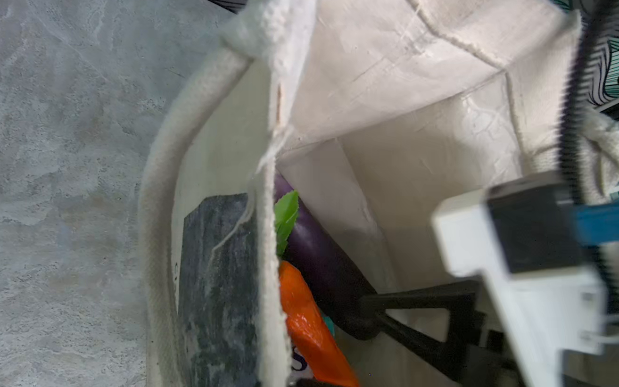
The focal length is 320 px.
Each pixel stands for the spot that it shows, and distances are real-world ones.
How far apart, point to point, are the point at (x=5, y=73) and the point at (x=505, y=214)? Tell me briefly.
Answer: Straight line: 41.1 cm.
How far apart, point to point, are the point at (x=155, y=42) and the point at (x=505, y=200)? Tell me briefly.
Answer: Straight line: 41.2 cm.
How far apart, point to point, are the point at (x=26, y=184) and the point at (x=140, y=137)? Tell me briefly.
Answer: Straight line: 11.4 cm.
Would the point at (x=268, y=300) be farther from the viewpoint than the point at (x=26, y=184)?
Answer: no
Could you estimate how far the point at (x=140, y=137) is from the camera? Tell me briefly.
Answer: About 33.2 cm.
